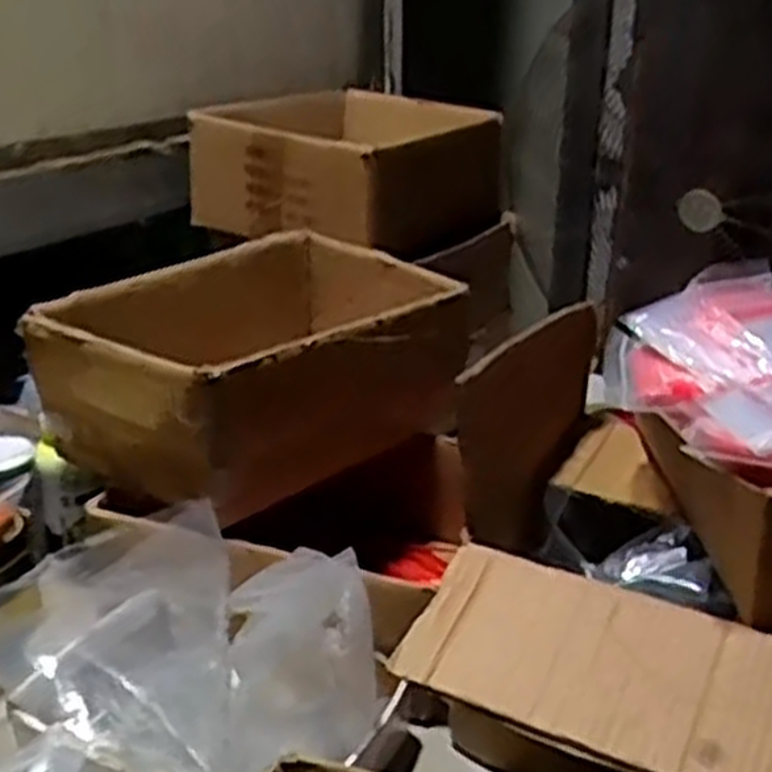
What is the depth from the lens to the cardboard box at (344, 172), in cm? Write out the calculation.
Edges: (189, 154), (501, 192)
Physical size across the view ≈ 37.2 cm
Apparent size = √((501 - 189)² + (192 - 154)²) = 314 px
Focal length ≈ 1030 px
Distance = focal length · physical size / apparent size = 1030 · 37.2 / 314 = 122.0 cm
